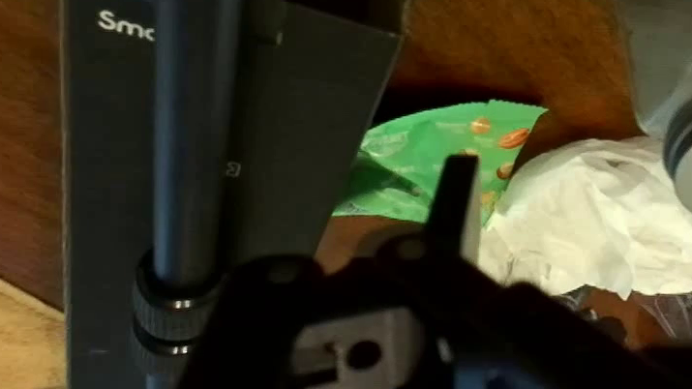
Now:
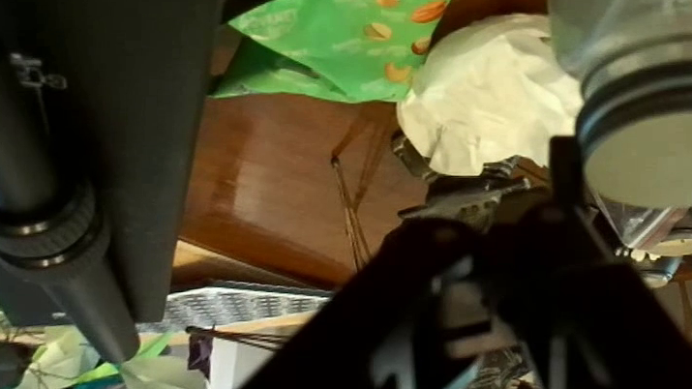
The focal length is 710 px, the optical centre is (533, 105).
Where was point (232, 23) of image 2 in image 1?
[361, 139]
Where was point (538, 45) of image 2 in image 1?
[609, 167]
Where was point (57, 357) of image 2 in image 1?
out of view
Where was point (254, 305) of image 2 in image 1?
out of view
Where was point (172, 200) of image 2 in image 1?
hidden
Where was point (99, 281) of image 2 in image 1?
out of view
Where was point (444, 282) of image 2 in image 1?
on the gripper
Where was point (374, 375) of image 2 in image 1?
on the gripper
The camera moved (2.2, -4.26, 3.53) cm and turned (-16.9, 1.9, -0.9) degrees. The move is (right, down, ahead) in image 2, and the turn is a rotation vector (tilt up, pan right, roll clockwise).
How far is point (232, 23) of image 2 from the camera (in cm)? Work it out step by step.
Match in image 1: (361, 139)
Lens distortion: small
Without the rotation = (361, 139) rotated by (16.9, -1.9, 0.9) degrees = (331, -78)
Shift in y = -78 - 23 = -101 px
Pixels from centre = -78 - 105 = -183 px
Depth = (focal length * move down - pixels from centre * move ahead) / shift = (710 * (-4.26) - (-183) * 3.53) / (-101) = (-3024.6 - (-645.99)) / (-101) = -2378.61 / (-101) = 23.6 cm
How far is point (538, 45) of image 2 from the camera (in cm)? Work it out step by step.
Match in image 1: (609, 167)
Lens distortion: small
Without the rotation = (609, 167) rotated by (16.9, -1.9, 0.9) degrees = (587, -44)
Shift in y = -44 - 45 = -89 px
Pixels from centre = -44 - 105 = -149 px
Depth = (focal length * move down - pixels from centre * move ahead) / shift = (710 * (-4.26) - (-149) * 3.53) / (-89) = (-3024.6 - (-525.97)) / (-89) = -2498.63 / (-89) = 28.1 cm
